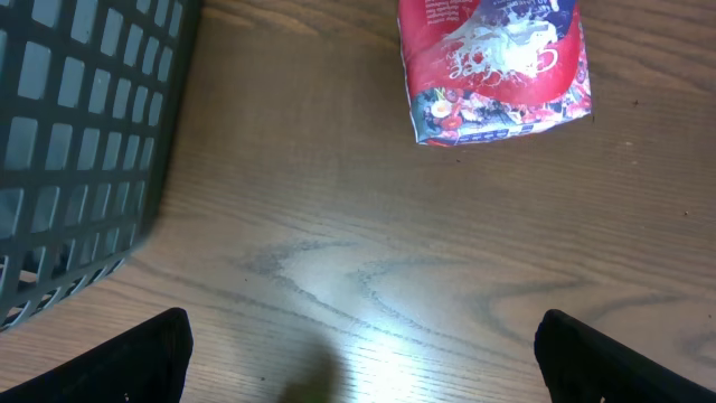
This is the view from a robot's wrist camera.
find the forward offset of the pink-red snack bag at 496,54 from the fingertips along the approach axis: 8.3 inches.
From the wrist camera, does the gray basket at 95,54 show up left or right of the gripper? Left.
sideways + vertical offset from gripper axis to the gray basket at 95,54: 6.1 inches to the left, 2.3 inches up.
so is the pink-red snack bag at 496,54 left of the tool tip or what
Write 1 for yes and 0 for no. 0
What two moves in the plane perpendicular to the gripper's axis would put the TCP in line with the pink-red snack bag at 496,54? 3.9 inches to the right, 2.1 inches up.
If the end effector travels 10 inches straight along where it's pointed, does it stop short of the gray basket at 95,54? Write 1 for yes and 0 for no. 0
